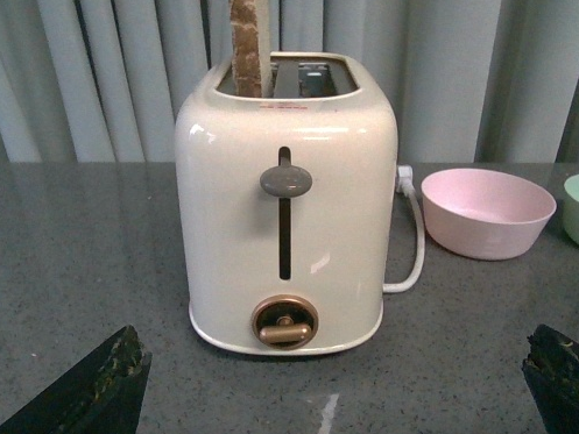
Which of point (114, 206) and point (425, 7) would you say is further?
point (425, 7)

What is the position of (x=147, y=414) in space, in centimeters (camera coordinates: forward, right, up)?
(26.0, -8.1, -11.3)

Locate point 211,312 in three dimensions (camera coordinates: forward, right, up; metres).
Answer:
(0.277, -0.047, -0.057)

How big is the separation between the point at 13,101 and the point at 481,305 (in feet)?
1.894

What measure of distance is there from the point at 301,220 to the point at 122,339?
0.158 metres

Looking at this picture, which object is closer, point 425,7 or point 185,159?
point 185,159

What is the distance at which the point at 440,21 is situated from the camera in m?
0.541

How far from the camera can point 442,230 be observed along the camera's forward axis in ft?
1.364

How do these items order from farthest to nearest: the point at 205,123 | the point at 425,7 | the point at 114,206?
the point at 425,7, the point at 114,206, the point at 205,123

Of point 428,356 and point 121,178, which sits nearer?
point 428,356

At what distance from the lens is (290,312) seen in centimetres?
26.1

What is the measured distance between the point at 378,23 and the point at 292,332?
437mm

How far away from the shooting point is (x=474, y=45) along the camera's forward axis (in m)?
0.549

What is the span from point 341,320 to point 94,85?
17.98 inches

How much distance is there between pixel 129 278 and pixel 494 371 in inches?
11.06

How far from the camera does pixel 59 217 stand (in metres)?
0.479

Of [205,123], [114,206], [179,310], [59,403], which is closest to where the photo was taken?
[59,403]

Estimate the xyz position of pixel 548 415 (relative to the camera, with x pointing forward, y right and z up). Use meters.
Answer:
(0.090, 0.051, -0.039)

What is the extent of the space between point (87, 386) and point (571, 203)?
46.1 centimetres

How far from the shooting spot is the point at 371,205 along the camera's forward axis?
24.7cm

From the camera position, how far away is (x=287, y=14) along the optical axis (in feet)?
1.722

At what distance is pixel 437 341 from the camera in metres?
0.317

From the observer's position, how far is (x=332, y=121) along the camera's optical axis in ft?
0.759
